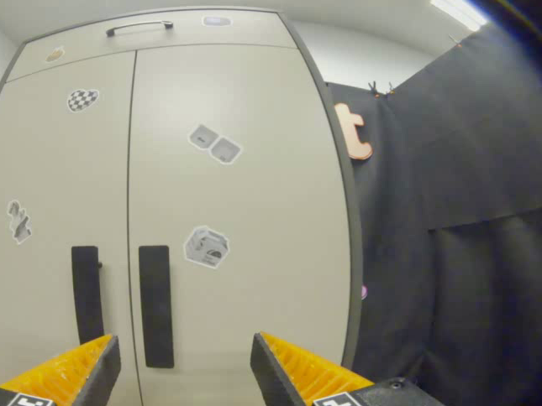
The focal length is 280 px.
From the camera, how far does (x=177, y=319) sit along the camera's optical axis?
9.07 inches

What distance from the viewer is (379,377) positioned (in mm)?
775

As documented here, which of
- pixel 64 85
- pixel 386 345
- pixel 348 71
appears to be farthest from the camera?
pixel 348 71

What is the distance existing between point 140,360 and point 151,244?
0.469ft

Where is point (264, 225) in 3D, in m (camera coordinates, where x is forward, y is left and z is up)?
(0.275, 0.007, -0.025)

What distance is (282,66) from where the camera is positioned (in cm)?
33.7

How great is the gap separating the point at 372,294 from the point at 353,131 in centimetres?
65.2

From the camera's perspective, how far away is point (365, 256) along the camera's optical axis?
85.1 cm

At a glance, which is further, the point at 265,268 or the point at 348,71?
the point at 348,71

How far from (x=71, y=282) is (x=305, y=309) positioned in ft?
0.83

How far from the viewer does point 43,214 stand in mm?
214

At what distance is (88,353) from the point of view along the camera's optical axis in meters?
0.09

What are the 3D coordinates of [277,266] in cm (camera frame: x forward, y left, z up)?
(26.8, -0.9, -7.2)

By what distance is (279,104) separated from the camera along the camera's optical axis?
317mm

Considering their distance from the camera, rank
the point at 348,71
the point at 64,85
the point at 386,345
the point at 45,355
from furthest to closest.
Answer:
the point at 348,71, the point at 386,345, the point at 64,85, the point at 45,355

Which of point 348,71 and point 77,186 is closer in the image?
point 77,186

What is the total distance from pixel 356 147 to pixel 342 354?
84.7cm

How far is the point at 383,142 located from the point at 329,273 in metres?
0.91

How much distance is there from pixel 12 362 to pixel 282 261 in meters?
0.37

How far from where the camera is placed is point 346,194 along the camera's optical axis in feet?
0.99

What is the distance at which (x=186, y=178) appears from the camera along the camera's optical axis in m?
0.27

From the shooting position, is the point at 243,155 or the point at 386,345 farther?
the point at 386,345

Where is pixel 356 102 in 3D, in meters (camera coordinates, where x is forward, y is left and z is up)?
(1.043, -0.396, 0.478)
